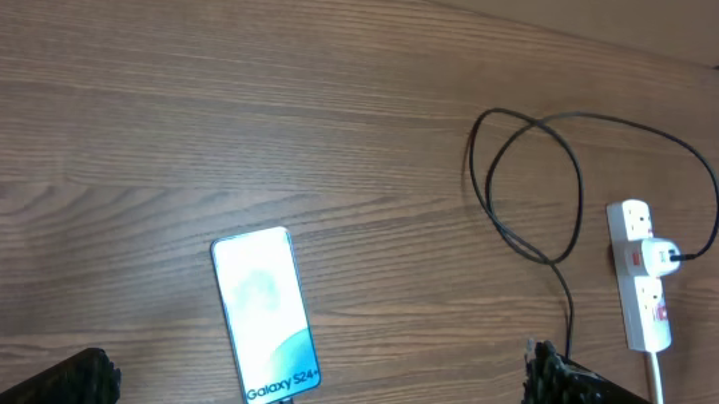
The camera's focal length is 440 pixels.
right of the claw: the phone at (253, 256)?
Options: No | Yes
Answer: No
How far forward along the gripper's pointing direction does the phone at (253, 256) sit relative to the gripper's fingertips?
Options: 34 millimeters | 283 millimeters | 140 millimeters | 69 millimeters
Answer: 283 millimeters
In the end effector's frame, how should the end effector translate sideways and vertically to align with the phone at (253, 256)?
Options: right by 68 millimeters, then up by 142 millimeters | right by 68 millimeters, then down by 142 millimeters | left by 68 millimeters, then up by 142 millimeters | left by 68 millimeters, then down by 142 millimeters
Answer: left by 68 millimeters, then down by 142 millimeters
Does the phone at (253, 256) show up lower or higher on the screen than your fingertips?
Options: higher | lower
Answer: higher
